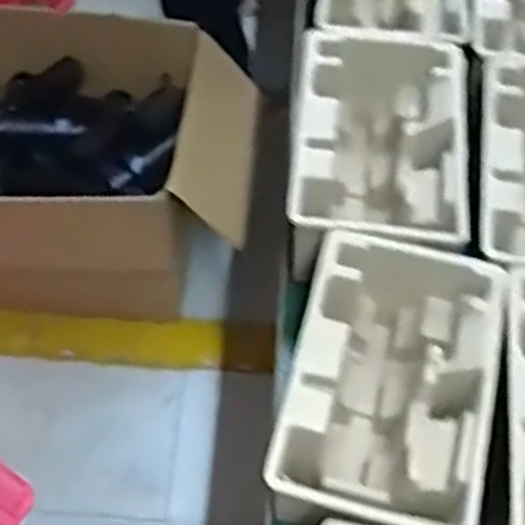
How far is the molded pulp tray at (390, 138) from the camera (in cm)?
75.4
